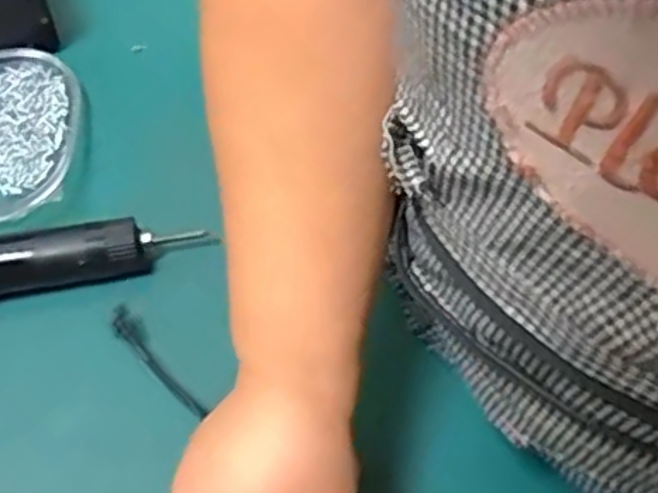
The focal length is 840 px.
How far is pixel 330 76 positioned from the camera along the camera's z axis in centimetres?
33.0

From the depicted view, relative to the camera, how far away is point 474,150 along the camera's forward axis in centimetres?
27.6

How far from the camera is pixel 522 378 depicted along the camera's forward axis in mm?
363

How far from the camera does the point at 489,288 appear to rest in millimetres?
329

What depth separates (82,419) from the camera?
18.66 inches

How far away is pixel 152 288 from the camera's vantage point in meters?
0.518

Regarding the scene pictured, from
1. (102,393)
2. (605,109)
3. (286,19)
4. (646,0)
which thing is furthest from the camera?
(102,393)

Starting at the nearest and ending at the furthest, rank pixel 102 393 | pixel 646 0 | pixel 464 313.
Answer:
pixel 646 0
pixel 464 313
pixel 102 393

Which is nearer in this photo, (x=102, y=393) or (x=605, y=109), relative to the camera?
(x=605, y=109)

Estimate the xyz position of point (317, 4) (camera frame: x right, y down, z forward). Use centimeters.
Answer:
(-0.4, -9.4, 31.8)

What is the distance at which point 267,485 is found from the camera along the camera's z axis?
346 millimetres

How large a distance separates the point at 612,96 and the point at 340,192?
0.481 feet

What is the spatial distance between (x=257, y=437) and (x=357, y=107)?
5.48 inches

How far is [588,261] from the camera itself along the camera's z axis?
0.271 meters

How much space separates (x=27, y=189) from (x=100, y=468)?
0.185 meters

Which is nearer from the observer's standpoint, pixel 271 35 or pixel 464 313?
pixel 271 35

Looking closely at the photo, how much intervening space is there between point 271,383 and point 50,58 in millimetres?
345

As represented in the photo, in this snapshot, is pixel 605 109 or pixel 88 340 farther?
pixel 88 340

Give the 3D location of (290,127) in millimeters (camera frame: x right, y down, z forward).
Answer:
(-15, -48, 335)

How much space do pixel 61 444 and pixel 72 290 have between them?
95mm

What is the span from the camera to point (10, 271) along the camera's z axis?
0.486 metres

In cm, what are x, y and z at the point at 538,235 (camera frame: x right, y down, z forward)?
(6.6, -0.4, 28.0)

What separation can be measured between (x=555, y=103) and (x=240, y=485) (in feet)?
0.665
